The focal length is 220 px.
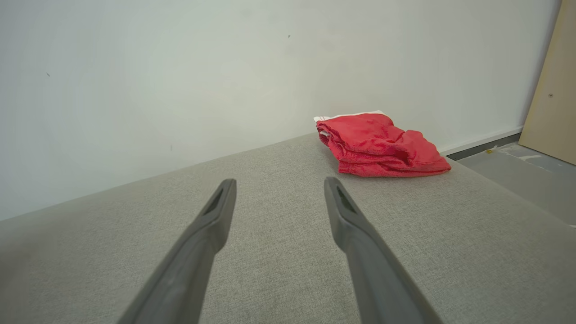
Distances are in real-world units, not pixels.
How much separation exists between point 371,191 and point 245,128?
16.90 inches

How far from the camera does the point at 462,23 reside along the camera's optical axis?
0.617m

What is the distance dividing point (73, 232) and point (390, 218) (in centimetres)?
42.8

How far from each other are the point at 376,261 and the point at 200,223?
6.1 centimetres

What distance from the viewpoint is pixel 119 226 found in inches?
11.71

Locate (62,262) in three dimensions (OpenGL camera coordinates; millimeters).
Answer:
(-274, -124, -256)

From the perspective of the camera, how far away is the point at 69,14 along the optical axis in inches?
17.06

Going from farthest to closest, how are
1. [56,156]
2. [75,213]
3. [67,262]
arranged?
[56,156] → [75,213] → [67,262]

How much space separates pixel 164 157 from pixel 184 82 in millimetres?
213

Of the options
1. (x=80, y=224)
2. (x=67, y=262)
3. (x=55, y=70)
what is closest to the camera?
(x=67, y=262)

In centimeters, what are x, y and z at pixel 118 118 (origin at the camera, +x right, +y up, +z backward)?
(-41.6, 10.6, -53.9)

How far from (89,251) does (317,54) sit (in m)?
0.600

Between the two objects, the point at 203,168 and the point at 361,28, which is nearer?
the point at 203,168

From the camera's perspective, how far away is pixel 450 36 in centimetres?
62.7

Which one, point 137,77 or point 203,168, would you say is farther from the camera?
point 137,77

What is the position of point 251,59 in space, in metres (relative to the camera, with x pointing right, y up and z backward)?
(-0.086, 0.255, -0.550)

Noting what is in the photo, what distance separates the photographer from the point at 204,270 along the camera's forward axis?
7.1cm

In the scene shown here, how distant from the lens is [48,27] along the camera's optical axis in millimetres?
434

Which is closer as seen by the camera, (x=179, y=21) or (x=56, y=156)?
(x=179, y=21)

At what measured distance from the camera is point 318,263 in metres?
0.204

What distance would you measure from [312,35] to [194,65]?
0.304m

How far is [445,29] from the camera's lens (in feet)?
2.021

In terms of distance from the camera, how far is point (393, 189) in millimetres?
273
